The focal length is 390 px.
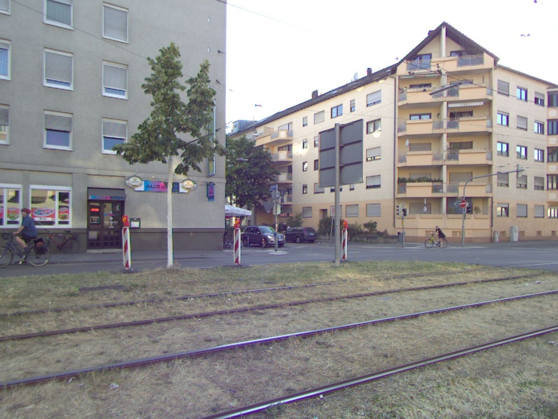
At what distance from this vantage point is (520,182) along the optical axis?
40.9 metres

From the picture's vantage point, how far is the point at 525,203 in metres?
40.8

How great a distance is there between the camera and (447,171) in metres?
38.1

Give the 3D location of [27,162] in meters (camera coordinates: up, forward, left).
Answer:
(2.00, 16.72, 11.15)

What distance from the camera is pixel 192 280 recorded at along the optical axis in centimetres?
853

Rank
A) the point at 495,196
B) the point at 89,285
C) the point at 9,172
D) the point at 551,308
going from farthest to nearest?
the point at 495,196, the point at 9,172, the point at 89,285, the point at 551,308

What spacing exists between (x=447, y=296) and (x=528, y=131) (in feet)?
135

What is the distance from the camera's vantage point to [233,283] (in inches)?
337

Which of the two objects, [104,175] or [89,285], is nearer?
[89,285]

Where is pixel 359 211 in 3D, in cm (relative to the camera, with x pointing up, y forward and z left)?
(-28, 4215, -846)

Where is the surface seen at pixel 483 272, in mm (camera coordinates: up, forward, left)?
(-1693, 11225, -5711)

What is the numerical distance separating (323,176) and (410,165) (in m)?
28.1

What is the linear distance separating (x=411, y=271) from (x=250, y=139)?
3901cm

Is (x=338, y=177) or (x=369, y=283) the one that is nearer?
(x=369, y=283)

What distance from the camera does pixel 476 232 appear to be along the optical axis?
36.1m

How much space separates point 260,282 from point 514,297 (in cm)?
492

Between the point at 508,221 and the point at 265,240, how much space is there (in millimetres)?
24695

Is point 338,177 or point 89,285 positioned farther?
point 338,177

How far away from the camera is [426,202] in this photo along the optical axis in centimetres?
3833

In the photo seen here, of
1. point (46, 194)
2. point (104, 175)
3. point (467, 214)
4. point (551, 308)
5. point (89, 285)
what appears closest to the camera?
point (551, 308)

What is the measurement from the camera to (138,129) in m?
8.96

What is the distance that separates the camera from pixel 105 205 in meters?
21.5

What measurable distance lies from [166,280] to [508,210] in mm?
39345
